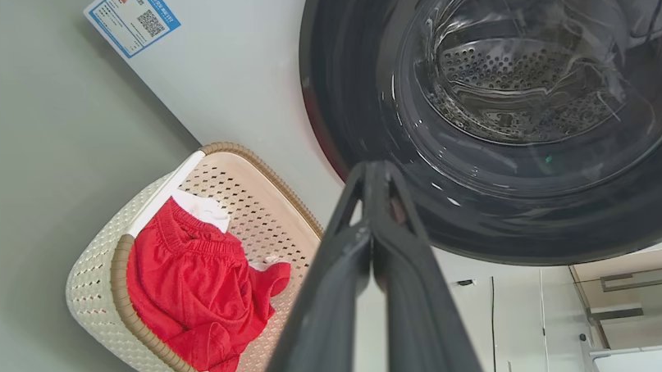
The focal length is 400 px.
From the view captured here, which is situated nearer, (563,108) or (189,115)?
(563,108)

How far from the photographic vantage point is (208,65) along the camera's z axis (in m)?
0.497

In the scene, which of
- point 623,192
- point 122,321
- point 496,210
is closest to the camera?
point 122,321

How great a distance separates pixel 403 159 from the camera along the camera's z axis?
1.583ft

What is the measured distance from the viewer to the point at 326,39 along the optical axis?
40.2 centimetres

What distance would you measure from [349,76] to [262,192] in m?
0.198

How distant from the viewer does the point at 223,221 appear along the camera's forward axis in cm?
56.4

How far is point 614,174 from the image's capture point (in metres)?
0.430

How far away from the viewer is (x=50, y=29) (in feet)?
1.656

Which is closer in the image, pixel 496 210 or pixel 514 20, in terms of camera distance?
pixel 514 20

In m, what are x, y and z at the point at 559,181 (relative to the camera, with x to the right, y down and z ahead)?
(0.286, -0.005, 0.473)

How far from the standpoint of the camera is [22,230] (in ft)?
1.419

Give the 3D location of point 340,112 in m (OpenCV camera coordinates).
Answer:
(0.012, -0.083, 0.448)

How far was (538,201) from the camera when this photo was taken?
1.593ft

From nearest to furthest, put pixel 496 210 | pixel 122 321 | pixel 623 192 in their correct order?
pixel 122 321 → pixel 623 192 → pixel 496 210

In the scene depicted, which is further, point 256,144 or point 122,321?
point 256,144

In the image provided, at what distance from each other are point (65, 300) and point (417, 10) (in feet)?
1.578

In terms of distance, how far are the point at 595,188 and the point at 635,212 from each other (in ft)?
0.169

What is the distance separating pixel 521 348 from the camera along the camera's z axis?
1.870m

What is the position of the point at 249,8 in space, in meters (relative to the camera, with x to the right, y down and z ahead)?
(-0.088, -0.194, 0.433)

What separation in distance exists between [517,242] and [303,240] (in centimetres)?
29.0

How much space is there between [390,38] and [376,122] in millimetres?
96

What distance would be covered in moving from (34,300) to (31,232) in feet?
0.228
